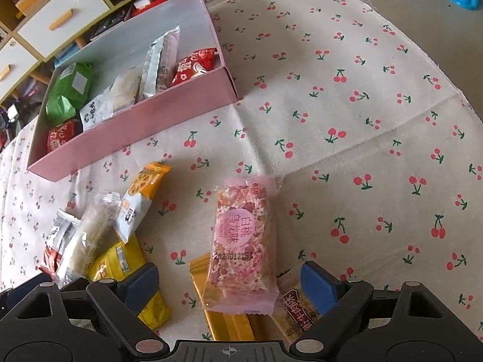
Prompt: If your eyes travel down the frame, which of the red pack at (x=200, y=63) or the pink crispy bar is the final one they meet?
Response: The pink crispy bar.

Prompt: Should the camera swing right or left to carry the cloth at (x=398, y=187) away from the centre of the view?
Response: Left.

